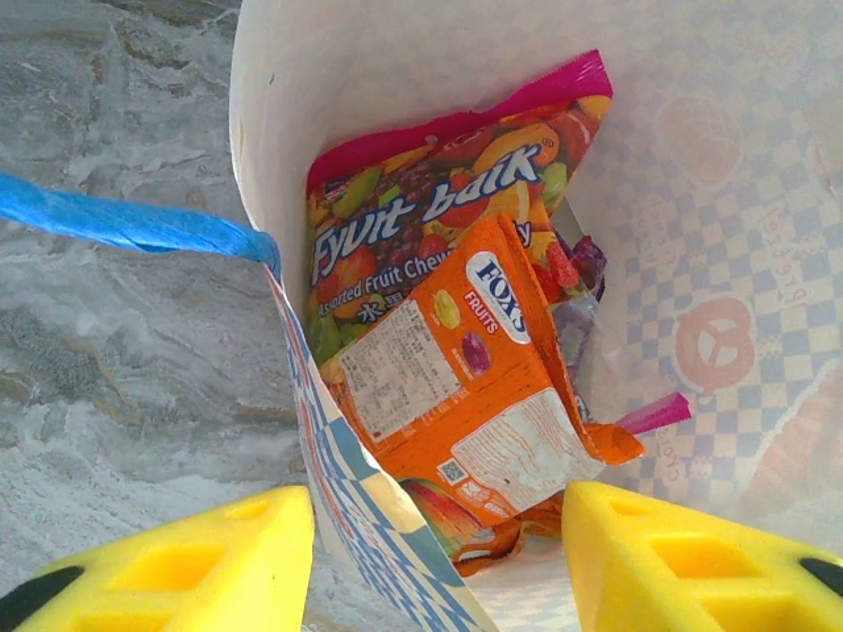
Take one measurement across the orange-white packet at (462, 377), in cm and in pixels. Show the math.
Real size ≈ 11.9 cm
Endpoints: (413, 291), (536, 506)
Apparent size = √((536 − 413)² + (506 − 291)²) = 248 px
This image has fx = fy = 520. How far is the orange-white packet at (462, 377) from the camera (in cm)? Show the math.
Depth = focal length × real size ÷ apparent size = 520 × 11.9 ÷ 248 = 25.0 cm
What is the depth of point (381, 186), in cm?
30.5
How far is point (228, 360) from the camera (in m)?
0.34
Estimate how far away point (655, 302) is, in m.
0.32
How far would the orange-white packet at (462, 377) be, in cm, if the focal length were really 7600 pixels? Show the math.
Depth = focal length × real size ÷ apparent size = 7600 × 11.9 ÷ 248 = 364.7 cm
